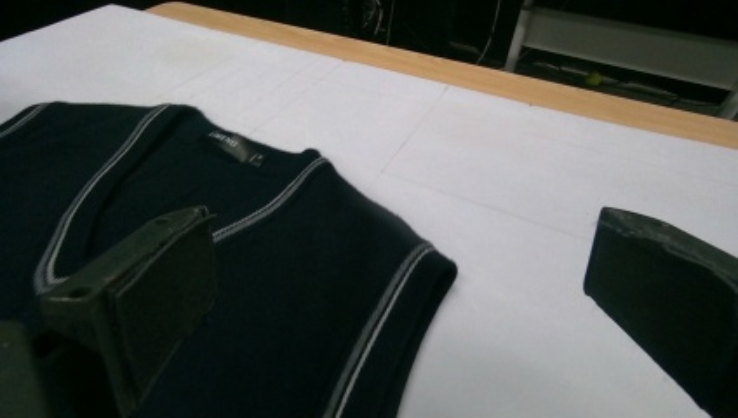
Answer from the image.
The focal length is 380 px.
What's the range from the camera to point (300, 289)? -> 20.2 centimeters.
Is point (528, 33) farther from the camera than point (234, 263)? -> Yes.
How far from the camera would you say point (161, 74) is? -> 39.1 centimeters.
How far does the camera sit from point (58, 103)? -> 33.0 centimeters.
How far do you reckon point (161, 74) is from point (453, 377)? -> 39.9 centimeters.
What is the distance between the camera and point (347, 80)? -> 37.9 centimeters.
Give me the depth of point (453, 377). -> 17.6 centimeters.
